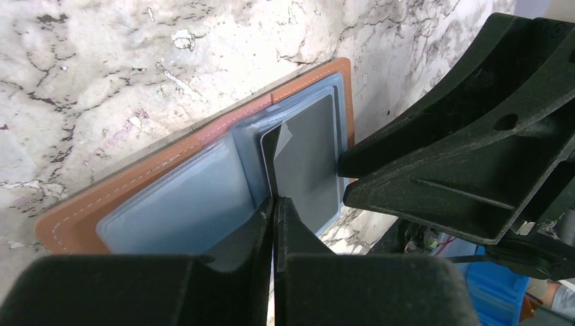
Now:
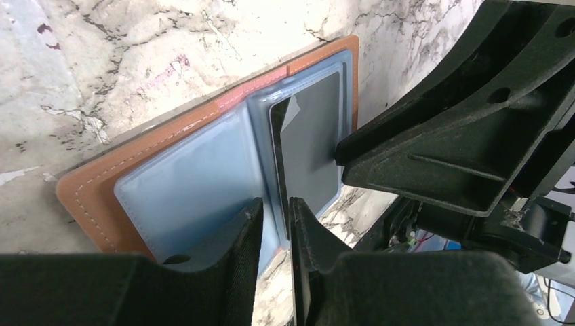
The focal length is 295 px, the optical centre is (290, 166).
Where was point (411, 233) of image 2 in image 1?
[432, 236]
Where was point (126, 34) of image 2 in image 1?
[76, 102]
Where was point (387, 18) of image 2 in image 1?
[380, 25]
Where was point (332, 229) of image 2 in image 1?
[335, 244]
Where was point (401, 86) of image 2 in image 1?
[405, 91]
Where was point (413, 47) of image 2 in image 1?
[417, 48]
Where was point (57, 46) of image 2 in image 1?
[5, 127]
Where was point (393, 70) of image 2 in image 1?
[393, 76]
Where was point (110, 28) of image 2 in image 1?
[58, 99]
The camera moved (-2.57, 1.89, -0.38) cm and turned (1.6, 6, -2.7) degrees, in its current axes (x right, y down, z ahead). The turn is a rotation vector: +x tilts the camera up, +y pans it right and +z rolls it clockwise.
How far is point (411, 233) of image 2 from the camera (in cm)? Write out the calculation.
Same point in image 1: (432, 236)
Lens distortion: small
Without the rotation = (432, 236) rotated by (-1.6, -6, 2.7) degrees = (393, 247)
Disparity in x = 393 - 411 = -18 px
Pixels from centre = 393 - 290 = 103 px
Depth = (focal length * move right - pixels from centre * move ahead) / disparity = (295 * (-2.57) - 103 * (-0.38)) / (-18) = (-758.15 - (-39.14)) / (-18) = -719.01 / (-18) = 39.9 cm
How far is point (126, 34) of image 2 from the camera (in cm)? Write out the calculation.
Same point in image 1: (76, 102)
Lens distortion: small
Without the rotation = (76, 102) rotated by (-1.6, -6, 2.7) degrees = (30, 94)
Disparity in x = 30 - 126 = -96 px
Pixels from centre = 30 - 290 = -260 px
Depth = (focal length * move right - pixels from centre * move ahead) / disparity = (295 * (-2.57) - (-260) * (-0.38)) / (-96) = (-758.15 - 98.8) / (-96) = -856.95 / (-96) = 8.9 cm
